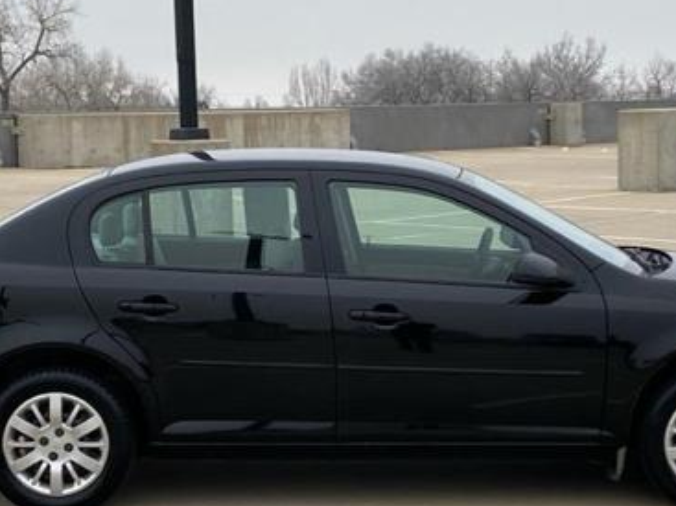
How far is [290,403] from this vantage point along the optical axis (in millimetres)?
6756

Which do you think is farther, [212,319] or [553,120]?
[553,120]

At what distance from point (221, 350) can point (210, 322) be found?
125mm

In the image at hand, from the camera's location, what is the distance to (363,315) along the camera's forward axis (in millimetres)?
6709

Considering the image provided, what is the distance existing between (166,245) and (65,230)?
440 millimetres

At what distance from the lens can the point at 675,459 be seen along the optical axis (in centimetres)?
668

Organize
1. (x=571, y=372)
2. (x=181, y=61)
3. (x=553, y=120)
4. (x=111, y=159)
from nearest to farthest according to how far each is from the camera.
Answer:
1. (x=571, y=372)
2. (x=181, y=61)
3. (x=111, y=159)
4. (x=553, y=120)

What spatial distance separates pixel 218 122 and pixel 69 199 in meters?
27.8

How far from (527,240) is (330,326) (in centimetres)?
92

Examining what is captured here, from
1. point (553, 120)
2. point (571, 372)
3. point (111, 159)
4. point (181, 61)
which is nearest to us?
point (571, 372)

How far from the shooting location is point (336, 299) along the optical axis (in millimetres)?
6731

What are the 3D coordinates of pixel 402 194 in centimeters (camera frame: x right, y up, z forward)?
(28, 25, 690)

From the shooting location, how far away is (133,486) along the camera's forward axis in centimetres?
730

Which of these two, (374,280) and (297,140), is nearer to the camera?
(374,280)

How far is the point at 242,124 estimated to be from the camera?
118ft

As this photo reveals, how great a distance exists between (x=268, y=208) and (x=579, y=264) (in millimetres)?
1351

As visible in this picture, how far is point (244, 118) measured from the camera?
3579cm

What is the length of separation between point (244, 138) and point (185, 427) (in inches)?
1163

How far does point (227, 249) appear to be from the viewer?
6896 mm

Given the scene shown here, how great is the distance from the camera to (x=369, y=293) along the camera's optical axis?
6.74 meters

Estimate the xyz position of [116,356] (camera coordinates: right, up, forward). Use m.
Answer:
(-0.92, -0.43, 6.74)

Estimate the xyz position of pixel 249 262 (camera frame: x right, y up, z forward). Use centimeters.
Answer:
(-38, -4, 687)

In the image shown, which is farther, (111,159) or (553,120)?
(553,120)
